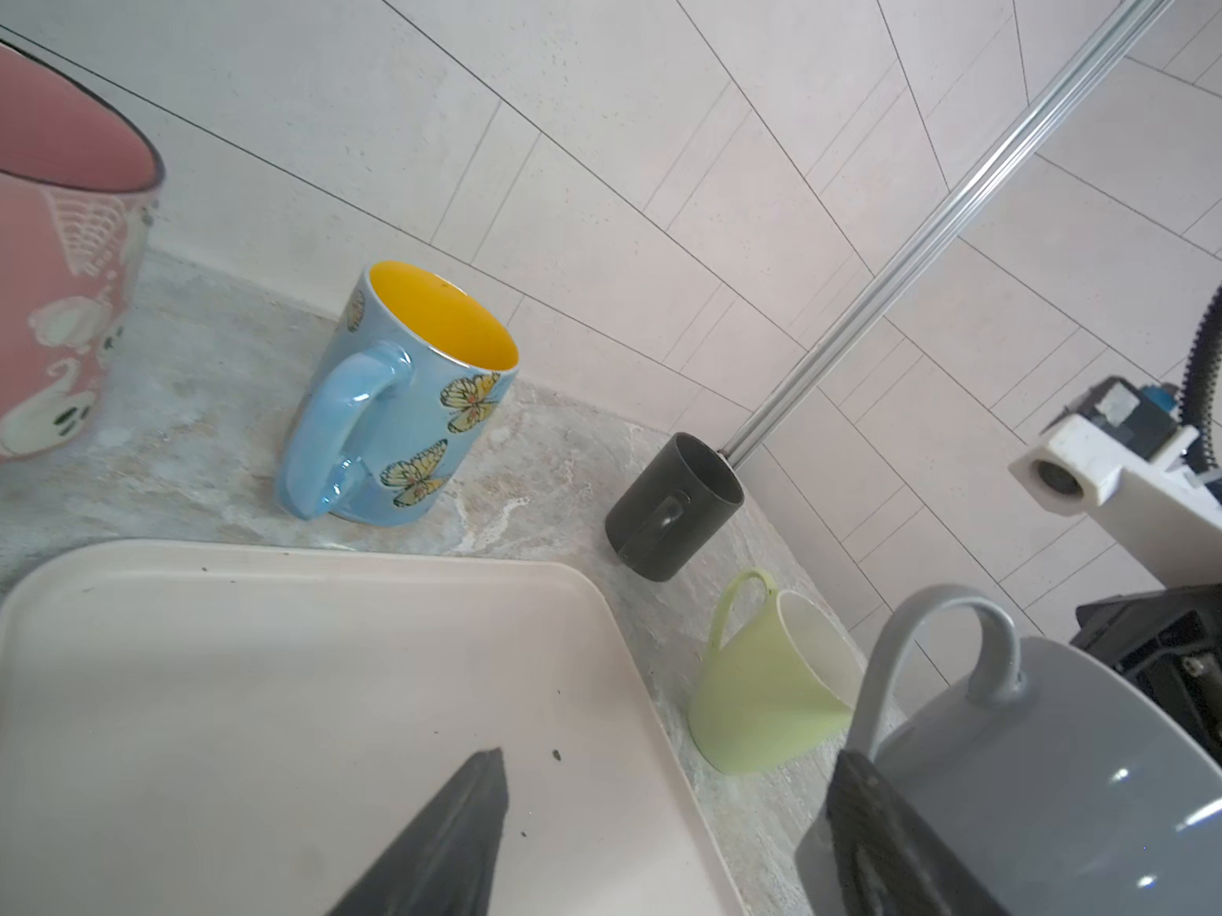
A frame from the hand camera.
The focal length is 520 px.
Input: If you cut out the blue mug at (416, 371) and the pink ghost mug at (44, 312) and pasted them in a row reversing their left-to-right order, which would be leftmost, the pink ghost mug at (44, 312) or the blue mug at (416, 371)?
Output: The blue mug.
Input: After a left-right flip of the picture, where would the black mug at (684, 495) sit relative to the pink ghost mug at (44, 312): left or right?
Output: Left.
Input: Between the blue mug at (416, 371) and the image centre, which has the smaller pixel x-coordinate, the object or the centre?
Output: The object.
